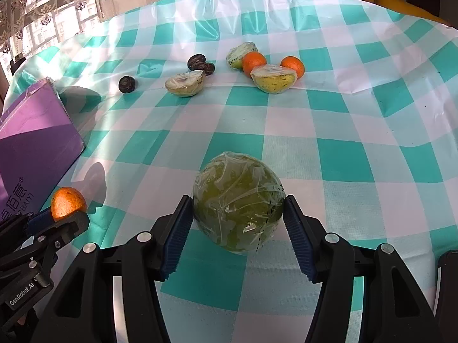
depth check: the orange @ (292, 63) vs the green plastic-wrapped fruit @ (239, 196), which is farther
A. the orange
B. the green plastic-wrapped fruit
A
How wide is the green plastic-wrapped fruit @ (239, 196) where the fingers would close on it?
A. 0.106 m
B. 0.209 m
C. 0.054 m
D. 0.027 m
C
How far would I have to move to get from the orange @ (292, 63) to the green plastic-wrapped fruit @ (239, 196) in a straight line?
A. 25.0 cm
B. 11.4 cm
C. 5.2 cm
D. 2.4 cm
A
